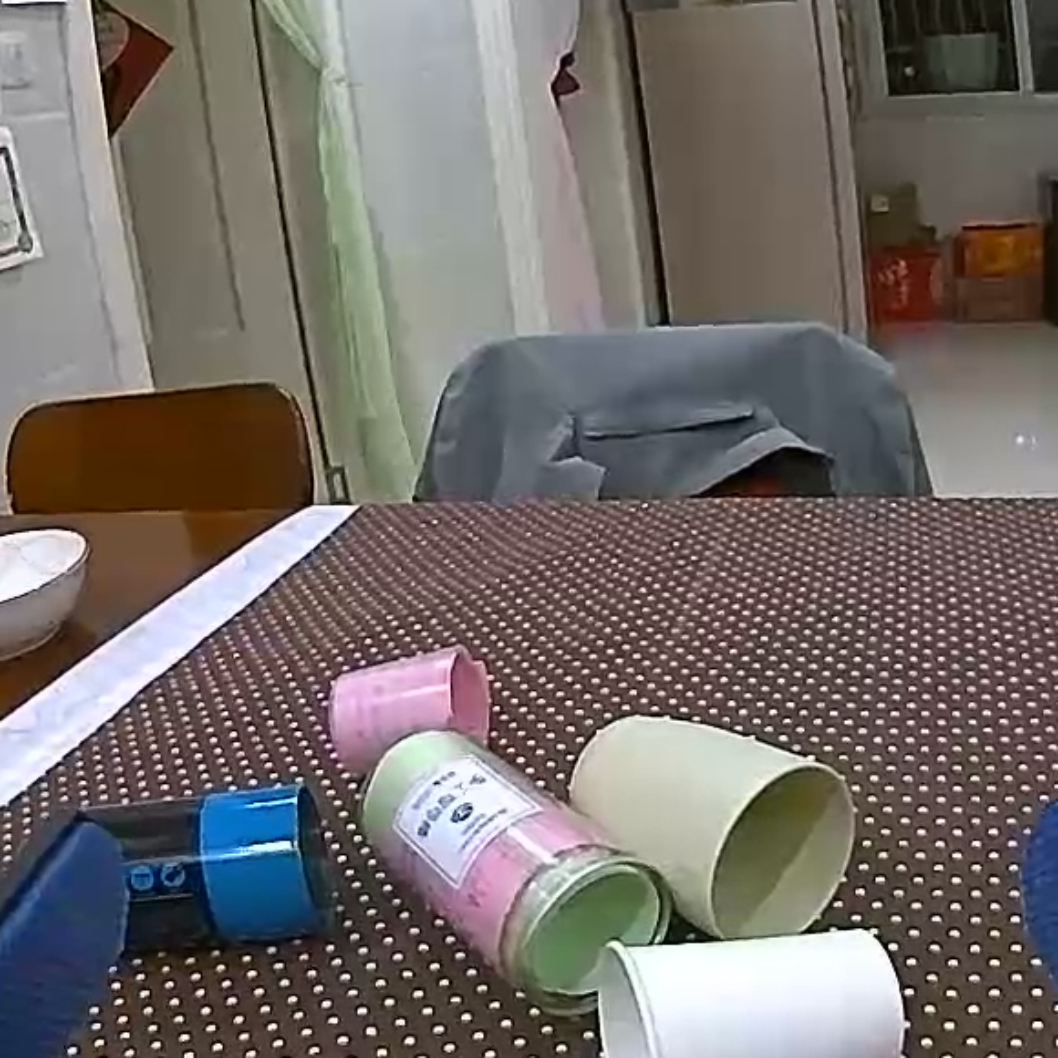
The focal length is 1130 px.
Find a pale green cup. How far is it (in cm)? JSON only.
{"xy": [715, 829], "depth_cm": 39.2}
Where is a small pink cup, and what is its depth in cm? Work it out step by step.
Location: (409, 701)
Edge pixels: (330, 730), (490, 687)
Apparent span = √((490 - 330)² + (730 - 687)²) = 166 px
True span ≈ 8.5 cm
Depth = focal length × true span / apparent span = 1130 × 8.5 / 166 = 57.9 cm
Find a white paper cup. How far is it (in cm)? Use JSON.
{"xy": [756, 1038], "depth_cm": 31.0}
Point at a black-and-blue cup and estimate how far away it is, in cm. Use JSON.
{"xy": [223, 869], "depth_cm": 42.1}
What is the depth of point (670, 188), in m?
3.924
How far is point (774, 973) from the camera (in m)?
0.321
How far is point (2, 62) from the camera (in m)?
1.428
